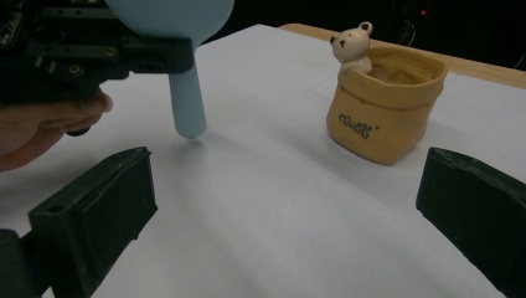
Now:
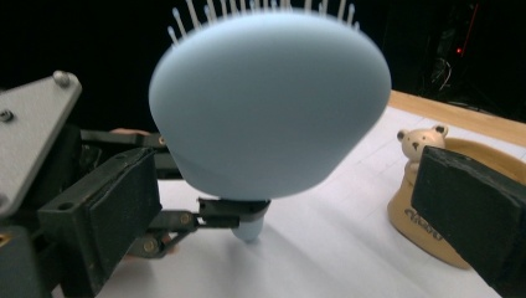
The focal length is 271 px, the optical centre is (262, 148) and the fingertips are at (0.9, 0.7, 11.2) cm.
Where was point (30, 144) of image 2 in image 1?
out of view
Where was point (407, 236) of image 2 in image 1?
[342, 143]
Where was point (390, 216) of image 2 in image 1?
[328, 129]
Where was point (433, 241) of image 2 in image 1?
[361, 140]
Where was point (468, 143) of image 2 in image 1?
[396, 50]
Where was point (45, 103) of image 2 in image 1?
out of view
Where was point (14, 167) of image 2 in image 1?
out of view
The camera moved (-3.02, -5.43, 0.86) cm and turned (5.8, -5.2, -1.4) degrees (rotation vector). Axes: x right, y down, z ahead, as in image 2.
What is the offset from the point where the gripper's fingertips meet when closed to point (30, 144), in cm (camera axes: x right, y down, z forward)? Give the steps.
In image 1: out of view, so can't triangulate
Depth by eye ≈ 10.8 cm
Right of the camera ≈ -9.4 cm
Down from the camera ≈ -0.2 cm
Offset = (right, down, depth) − fingertips = (-9.4, -0.2, 10.8) − (0.9, 0.7, 11.2) = (-10.3, -0.9, -0.4) cm
Would the fingertips close on that exact spot? no
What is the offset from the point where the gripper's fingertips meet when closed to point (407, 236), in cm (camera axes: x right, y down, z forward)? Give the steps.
In image 1: (342, 143)
Lens distortion: small
With the camera's turn undone = (342, 143) rotated by (-5.8, 5.2, 1.4) degrees = (370, 173)
Shift in y = 173 − 236 = -63 px
Pixels from centre = 173 − 148 = 25 px
Depth = (focal length × move down − pixels from centre × move ahead) ÷ shift = (271 × (-5.43) − 25 × 0.86) ÷ (-63) = (-1471.53 − 21.5) ÷ (-63) = -1493.03 ÷ (-63) = 23.7 cm
Right of the camera ≈ 12.8 cm
Down from the camera ≈ 7.8 cm
Offset = (right, down, depth) − fingertips = (12.8, 7.8, 23.7) − (0.9, 0.7, 11.2) = (11.9, 7.1, 12.5) cm
Would the fingertips close on that exact spot? no
